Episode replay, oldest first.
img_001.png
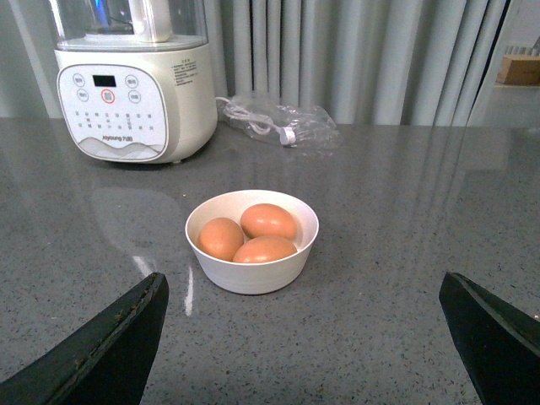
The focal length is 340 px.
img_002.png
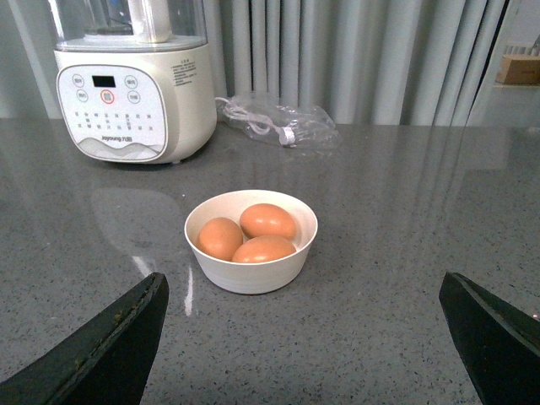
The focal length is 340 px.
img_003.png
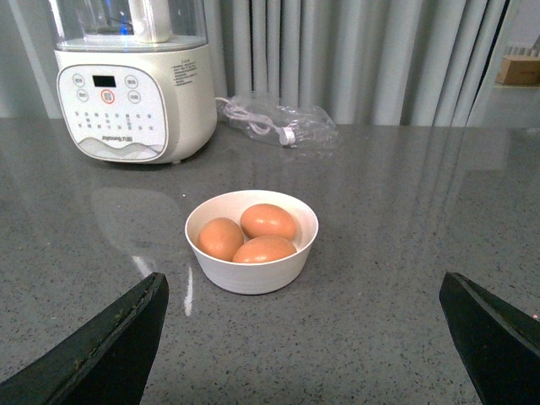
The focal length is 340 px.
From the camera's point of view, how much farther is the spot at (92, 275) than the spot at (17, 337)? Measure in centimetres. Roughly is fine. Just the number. 6
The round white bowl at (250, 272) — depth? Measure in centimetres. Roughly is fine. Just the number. 26
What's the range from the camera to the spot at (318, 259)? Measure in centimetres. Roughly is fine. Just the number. 33
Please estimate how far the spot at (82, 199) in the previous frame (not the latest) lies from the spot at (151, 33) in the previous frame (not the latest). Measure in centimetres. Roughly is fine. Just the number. 23
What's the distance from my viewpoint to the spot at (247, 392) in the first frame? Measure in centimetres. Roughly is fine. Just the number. 22
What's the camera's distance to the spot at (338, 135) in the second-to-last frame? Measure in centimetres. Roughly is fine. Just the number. 61
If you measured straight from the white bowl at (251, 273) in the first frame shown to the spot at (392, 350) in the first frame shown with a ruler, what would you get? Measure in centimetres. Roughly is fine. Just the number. 12
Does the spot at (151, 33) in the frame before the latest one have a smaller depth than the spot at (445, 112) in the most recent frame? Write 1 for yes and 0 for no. 1
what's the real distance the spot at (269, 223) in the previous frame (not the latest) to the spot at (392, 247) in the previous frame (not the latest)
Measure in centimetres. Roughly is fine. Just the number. 13
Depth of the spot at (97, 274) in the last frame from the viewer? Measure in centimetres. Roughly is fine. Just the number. 31
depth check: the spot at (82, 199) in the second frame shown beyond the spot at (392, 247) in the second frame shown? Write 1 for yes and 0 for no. 1
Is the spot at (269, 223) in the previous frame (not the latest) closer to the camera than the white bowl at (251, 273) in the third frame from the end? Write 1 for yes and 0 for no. 0
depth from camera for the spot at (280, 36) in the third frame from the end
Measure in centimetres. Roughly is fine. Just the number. 64
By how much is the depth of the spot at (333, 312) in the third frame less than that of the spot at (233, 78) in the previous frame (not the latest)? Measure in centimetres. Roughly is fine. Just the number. 42
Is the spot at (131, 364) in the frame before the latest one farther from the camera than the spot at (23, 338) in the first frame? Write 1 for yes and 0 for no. 0
